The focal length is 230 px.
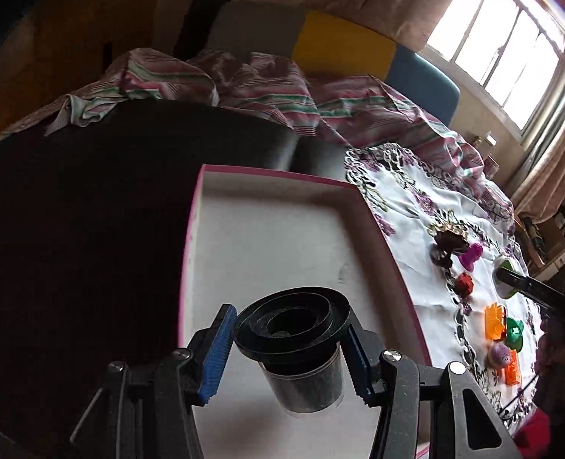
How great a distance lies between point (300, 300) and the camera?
113 mm

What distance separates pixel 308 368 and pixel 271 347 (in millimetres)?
20

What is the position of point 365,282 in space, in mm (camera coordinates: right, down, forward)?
(83, 52, 217)

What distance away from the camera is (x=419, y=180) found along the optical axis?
46.7 cm

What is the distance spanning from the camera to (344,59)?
69.4cm

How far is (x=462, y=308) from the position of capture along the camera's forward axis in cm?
24.6

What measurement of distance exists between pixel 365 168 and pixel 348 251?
0.222m

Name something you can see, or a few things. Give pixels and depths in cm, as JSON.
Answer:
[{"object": "pink-rimmed tray", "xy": [272, 233], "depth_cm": 22.7}]

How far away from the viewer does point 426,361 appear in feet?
0.470

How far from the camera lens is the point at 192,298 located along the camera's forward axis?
6.43 inches

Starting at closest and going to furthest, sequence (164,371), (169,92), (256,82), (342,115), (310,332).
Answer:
(164,371), (310,332), (169,92), (256,82), (342,115)

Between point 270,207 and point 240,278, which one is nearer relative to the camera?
point 240,278

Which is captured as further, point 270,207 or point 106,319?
point 270,207

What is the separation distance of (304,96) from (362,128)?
179mm

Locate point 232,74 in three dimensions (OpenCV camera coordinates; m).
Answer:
(-0.148, -0.467, 0.572)

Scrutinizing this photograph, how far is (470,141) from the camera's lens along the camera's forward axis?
1009mm

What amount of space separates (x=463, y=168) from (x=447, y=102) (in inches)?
17.83

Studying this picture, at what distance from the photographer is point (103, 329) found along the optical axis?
0.419 ft
